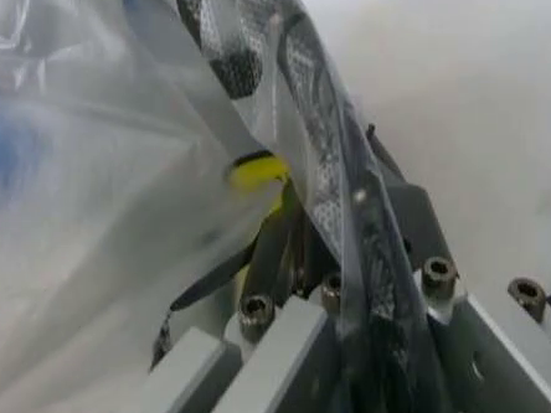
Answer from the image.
Relative to the camera, point (392,103) sits at a depth of 37 cm.
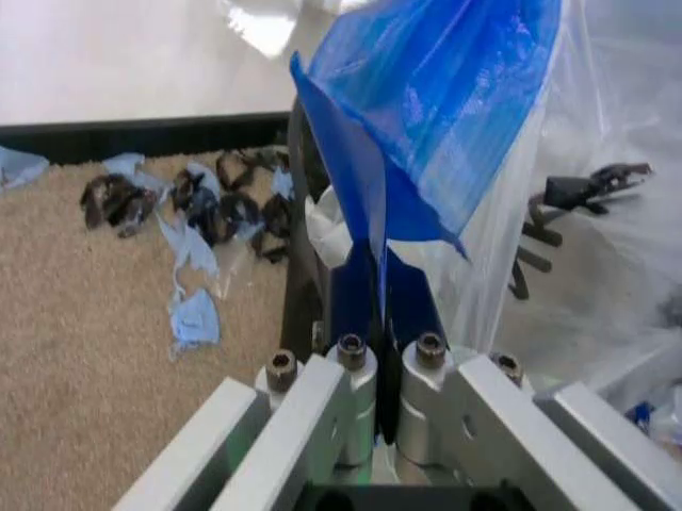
Relative to the camera, point (516,418) sits at a depth of 6 cm.
